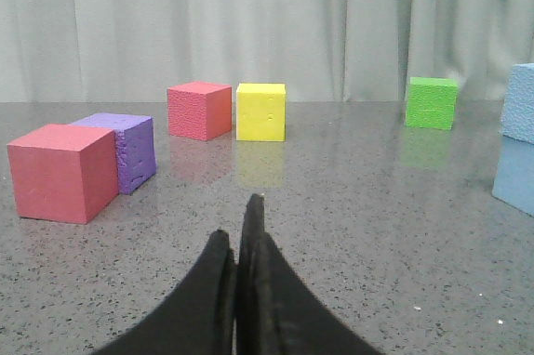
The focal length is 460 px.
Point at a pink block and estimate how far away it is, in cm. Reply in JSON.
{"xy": [63, 164], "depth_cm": 34.3}
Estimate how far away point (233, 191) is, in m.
0.421
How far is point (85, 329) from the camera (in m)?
0.247
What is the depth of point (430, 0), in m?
0.744
